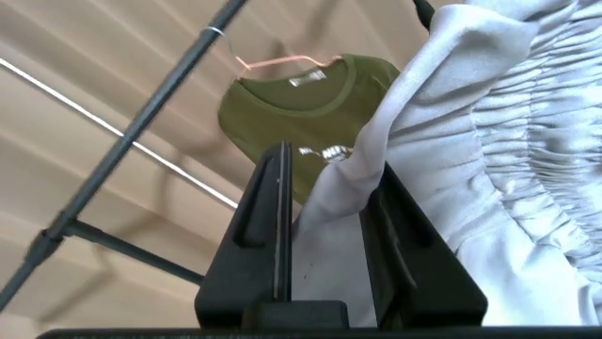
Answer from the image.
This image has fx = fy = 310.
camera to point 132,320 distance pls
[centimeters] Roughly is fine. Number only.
69
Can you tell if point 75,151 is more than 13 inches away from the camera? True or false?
true
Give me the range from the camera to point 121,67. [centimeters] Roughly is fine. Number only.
52
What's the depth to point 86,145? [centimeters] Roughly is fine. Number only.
52
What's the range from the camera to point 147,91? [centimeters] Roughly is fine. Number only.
56
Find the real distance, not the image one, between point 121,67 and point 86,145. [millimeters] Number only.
148
